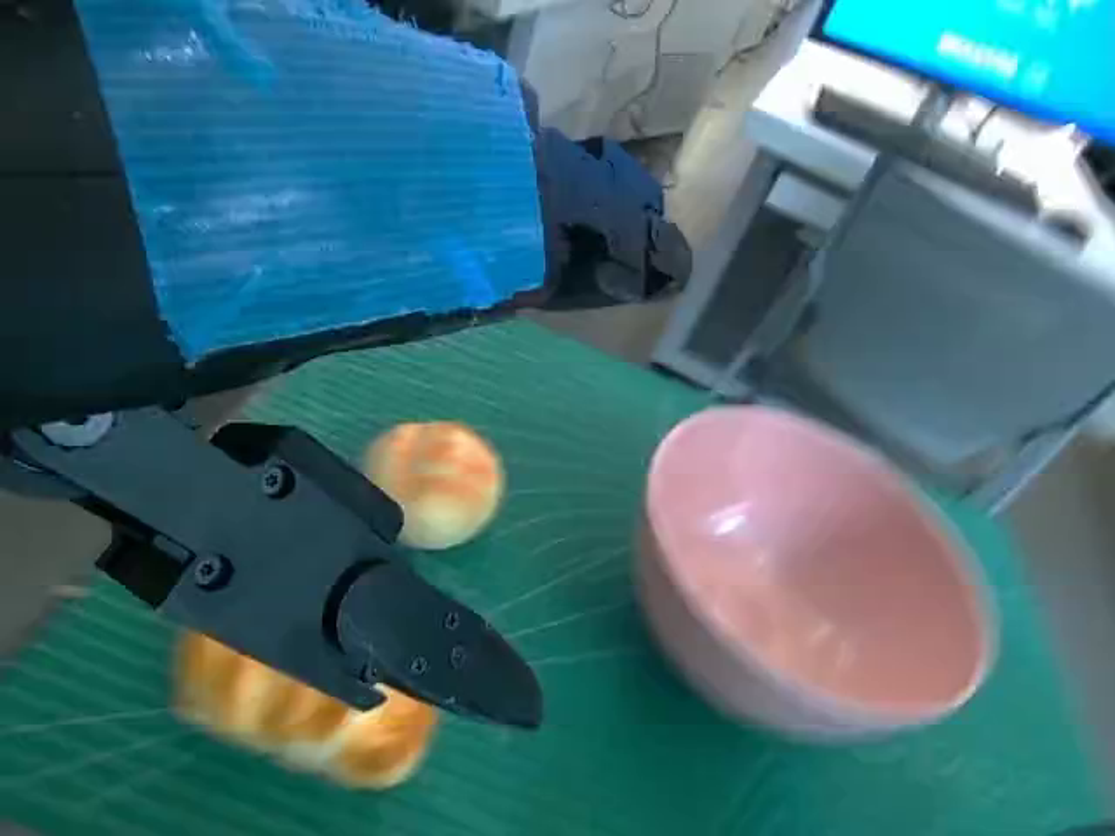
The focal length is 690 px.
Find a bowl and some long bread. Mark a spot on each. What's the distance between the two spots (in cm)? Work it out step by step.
Bowl: at (812, 582), depth ≈ 43.3 cm
Long bread: at (295, 723), depth ≈ 24.8 cm
Gap in the image plane ≈ 25.9 cm
Depth gap = 43.3 − 24.8 = 18.5 cm
Straight-line distance = √(gap in the image plane² + depth gap²) = √(25.9² + 18.5²) = 31.8 cm
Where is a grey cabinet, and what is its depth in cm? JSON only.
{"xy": [906, 262], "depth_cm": 98.2}
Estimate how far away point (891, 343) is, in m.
1.067
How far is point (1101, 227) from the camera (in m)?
1.153
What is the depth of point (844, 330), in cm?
110.5
